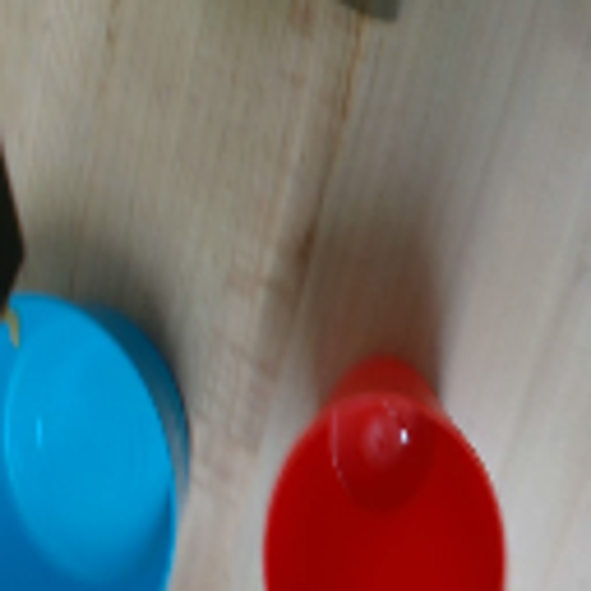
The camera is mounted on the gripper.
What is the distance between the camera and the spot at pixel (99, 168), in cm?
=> It's about 27.3 cm away.
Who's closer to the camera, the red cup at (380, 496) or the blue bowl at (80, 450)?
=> Looks like the red cup.
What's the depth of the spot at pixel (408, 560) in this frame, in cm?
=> That's 23.1 cm.
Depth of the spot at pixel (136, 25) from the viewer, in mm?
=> Approximately 262 mm.
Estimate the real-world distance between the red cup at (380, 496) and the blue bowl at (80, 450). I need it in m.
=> It comes to 0.152 m.
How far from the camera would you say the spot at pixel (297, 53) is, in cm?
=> I'd say 25.0 cm.
